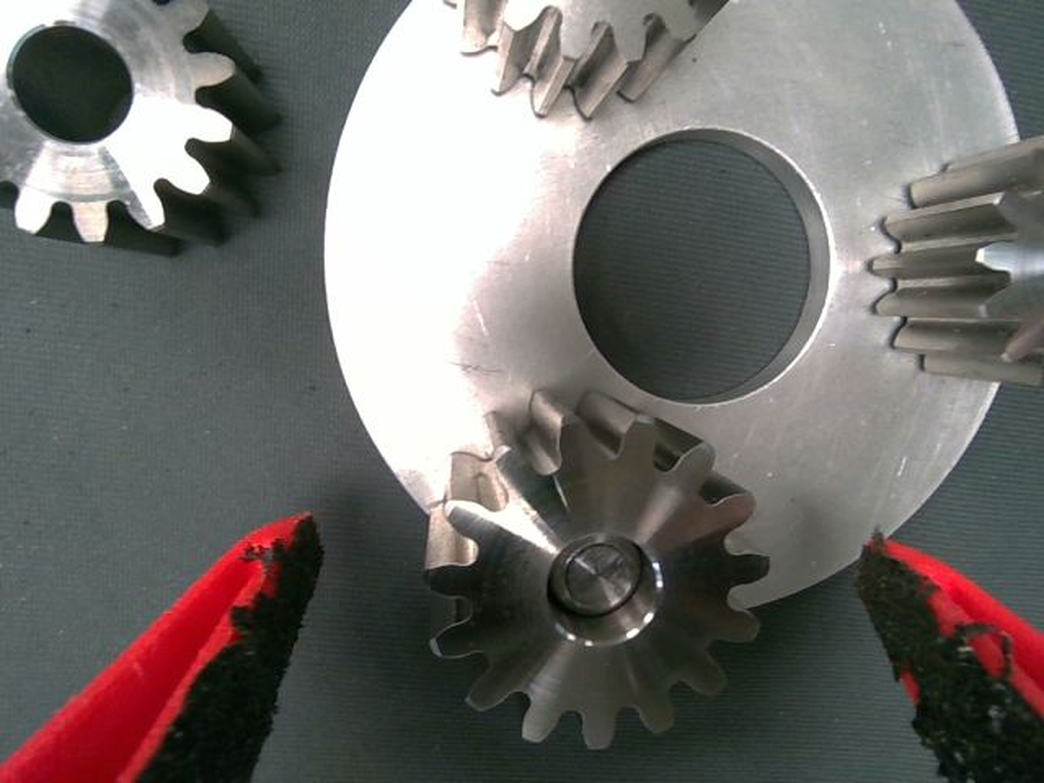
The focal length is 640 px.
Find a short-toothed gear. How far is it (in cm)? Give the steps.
Position in the image: (594, 597)
Endpoints: (438, 511), (733, 642)
Size in the image = sqrt((733 - 438)^2 + (642 - 511)^2) = 323 px
True size ≈ 4.9 cm
Distance = focal length * true size / size in the image = 640 * 4.9 / 323 = 9.7 cm
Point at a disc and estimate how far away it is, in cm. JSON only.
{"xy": [424, 292], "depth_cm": 11.2}
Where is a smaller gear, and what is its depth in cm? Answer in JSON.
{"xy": [105, 116], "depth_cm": 9.3}
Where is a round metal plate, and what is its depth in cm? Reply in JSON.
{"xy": [490, 292], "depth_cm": 11.4}
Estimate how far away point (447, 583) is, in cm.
9.1
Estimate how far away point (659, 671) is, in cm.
9.6
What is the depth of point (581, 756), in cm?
14.1
